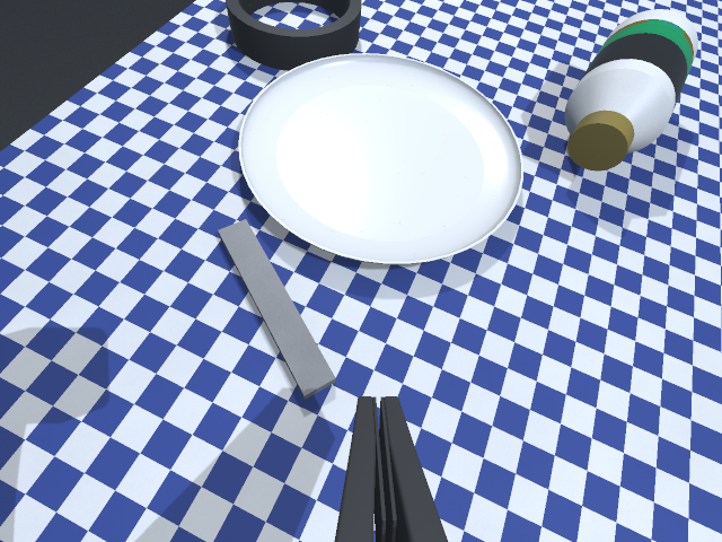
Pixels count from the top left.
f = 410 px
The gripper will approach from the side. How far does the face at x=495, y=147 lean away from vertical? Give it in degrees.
69
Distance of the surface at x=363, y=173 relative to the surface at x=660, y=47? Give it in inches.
7.1
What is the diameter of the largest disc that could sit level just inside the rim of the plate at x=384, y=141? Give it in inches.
6.3
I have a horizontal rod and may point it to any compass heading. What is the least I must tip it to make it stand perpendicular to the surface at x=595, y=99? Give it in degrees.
31
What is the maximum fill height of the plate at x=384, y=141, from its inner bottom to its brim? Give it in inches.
0.4
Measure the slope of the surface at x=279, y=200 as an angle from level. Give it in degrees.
20
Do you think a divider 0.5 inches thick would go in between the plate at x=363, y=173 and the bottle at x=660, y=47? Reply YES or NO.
YES
